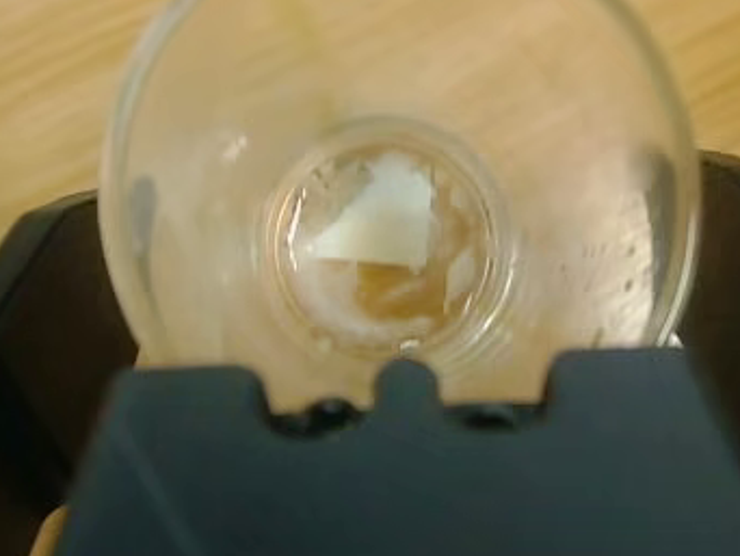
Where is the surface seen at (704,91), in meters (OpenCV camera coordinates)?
(0.088, -0.049, 0.163)

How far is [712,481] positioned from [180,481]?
0.041 m

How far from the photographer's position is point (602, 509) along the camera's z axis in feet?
0.155

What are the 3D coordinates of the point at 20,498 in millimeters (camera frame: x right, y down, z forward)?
(-45, 28, 86)

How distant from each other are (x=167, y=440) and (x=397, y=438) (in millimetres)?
19

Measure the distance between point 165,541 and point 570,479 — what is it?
0.030 meters

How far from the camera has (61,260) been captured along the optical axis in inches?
3.65

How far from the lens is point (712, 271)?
98 millimetres

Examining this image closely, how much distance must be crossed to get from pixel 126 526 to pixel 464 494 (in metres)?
0.025

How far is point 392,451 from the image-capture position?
0.172 feet

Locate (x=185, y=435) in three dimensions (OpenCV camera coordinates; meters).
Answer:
(-0.015, 0.013, 0.055)

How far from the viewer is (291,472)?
51 millimetres

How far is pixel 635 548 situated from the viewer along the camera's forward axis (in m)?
0.045

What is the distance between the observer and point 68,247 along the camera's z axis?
0.313ft

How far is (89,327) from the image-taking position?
0.099m

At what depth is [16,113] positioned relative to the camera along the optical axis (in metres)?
0.158
